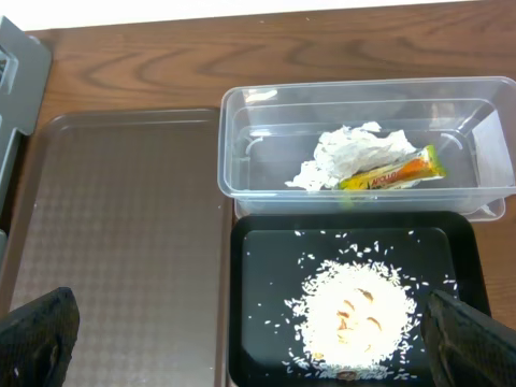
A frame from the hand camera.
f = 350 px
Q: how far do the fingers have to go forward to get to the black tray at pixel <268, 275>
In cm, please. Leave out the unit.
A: 27.0
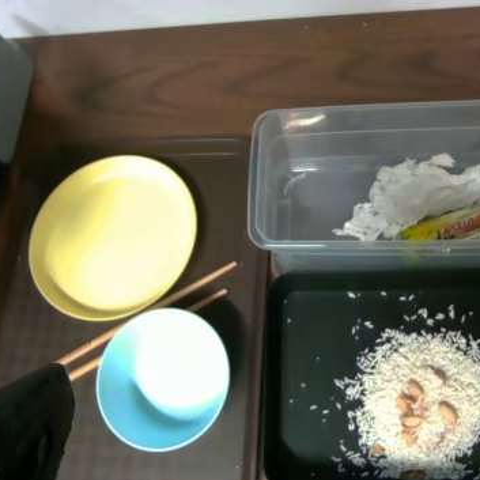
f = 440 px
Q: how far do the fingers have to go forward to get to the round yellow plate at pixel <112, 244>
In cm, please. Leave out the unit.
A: 36.6
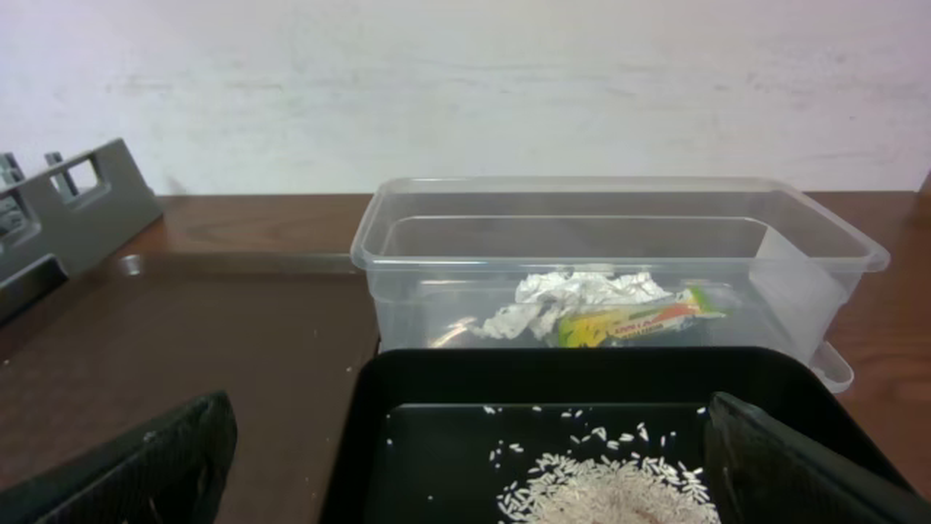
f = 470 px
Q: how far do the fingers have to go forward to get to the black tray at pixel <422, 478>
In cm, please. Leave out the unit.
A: 11.8
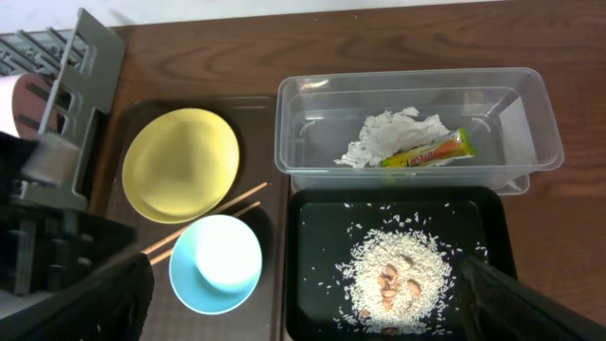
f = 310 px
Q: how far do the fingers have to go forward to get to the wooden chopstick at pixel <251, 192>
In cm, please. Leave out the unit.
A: 33.0
